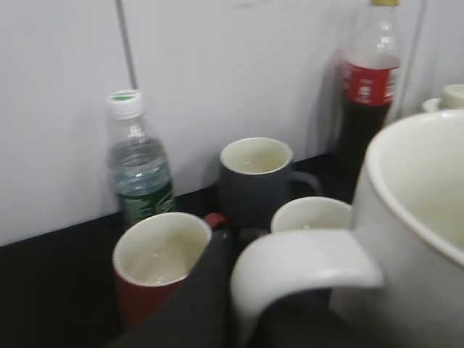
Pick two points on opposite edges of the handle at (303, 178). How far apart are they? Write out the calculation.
Physical size ≈ 3.5 cm
Opposite edges: (293, 172), (322, 190)
Apparent size = sqrt((322 - 293)^2 + (190 - 172)^2) = 34 px
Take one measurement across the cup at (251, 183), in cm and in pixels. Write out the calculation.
Physical size ≈ 9.4 cm
Opposite edges: (220, 204), (292, 157)
Apparent size = sqrt((292 - 220)^2 + (204 - 157)^2) = 86 px
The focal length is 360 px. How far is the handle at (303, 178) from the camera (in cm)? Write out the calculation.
Depth = focal length * physical size / apparent size = 360 * 3.5 / 34 = 37.1 cm
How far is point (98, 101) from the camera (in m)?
0.354
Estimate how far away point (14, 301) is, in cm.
32.8
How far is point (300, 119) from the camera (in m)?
0.472
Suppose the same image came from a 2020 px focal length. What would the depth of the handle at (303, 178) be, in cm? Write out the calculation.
Depth = focal length * physical size / apparent size = 2020 * 3.5 / 34 = 207.9 cm
